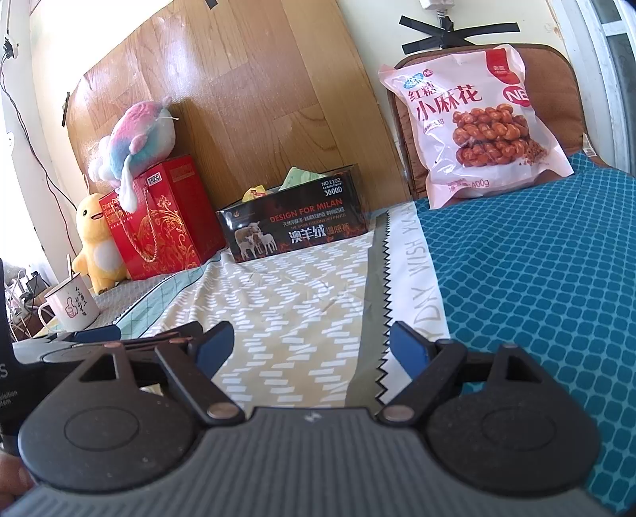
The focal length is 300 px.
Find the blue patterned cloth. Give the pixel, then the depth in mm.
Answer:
(536, 278), 165 mm

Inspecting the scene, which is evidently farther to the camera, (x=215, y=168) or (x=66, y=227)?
(x=66, y=227)

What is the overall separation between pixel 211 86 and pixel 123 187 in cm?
24.0

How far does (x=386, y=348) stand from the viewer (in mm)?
171

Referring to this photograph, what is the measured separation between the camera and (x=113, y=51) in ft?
1.478

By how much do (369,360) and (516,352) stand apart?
10.5 centimetres

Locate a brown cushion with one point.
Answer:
(557, 71)

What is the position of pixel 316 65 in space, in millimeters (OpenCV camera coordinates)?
(9, -300, 403)

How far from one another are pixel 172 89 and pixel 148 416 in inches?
24.17

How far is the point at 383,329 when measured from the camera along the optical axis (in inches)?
7.51

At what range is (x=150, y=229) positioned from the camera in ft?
1.620

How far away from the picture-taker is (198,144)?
0.519m

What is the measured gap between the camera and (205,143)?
20.26 inches

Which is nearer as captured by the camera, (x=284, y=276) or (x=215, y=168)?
(x=284, y=276)

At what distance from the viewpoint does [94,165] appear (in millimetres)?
464

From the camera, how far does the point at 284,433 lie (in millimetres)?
50

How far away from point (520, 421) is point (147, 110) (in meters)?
0.581

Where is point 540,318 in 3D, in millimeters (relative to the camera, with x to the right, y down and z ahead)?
(137, 38, 135)

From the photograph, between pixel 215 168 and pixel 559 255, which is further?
pixel 215 168
